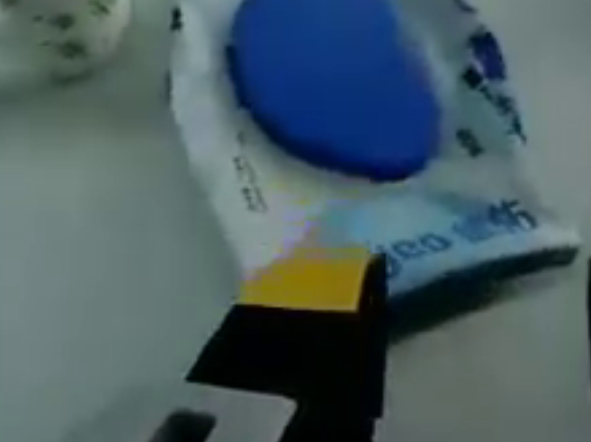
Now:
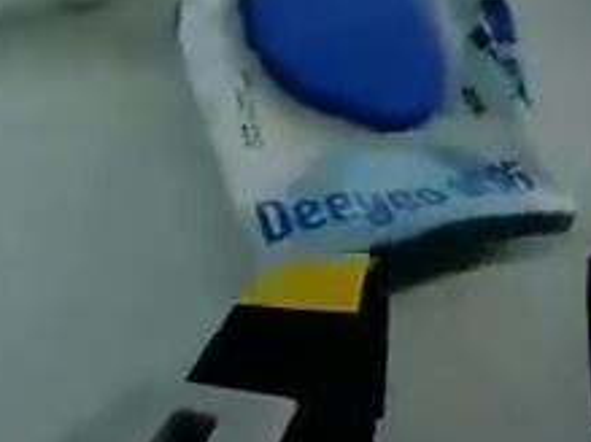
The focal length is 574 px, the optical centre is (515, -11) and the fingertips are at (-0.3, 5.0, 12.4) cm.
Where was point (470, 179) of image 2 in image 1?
[474, 224]
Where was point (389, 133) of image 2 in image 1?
[386, 182]
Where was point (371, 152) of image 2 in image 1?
[372, 204]
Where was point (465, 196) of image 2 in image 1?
[469, 241]
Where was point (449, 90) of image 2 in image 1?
[444, 133]
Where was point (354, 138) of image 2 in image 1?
[355, 191]
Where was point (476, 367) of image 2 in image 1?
[489, 402]
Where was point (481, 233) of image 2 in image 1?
[486, 273]
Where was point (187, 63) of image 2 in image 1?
[181, 130]
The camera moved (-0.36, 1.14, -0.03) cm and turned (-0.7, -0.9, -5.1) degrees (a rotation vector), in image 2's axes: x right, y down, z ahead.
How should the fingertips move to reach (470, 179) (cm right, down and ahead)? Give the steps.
Same point in image 1: (474, 224)
Lens distortion: too large to triangulate
Depth by eye ≈ 18.2 cm
Right of the camera ≈ -1.5 cm
Down from the camera ≈ 6.3 cm
Offset = (right, down, depth) - fingertips = (-1.5, 6.3, 18.2) - (-0.3, 5.0, 12.4) = (-1.2, 1.3, 5.8) cm
Between the fingers? no
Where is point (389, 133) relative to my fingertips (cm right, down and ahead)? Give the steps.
Same point in image 1: (386, 182)
Lens distortion: too large to triangulate
Depth by eye ≈ 19.7 cm
Right of the camera ≈ -4.5 cm
Down from the camera ≈ 5.1 cm
Offset = (right, down, depth) - fingertips = (-4.5, 5.1, 19.7) - (-0.3, 5.0, 12.4) = (-4.2, 0.1, 7.3) cm
Between the fingers? no
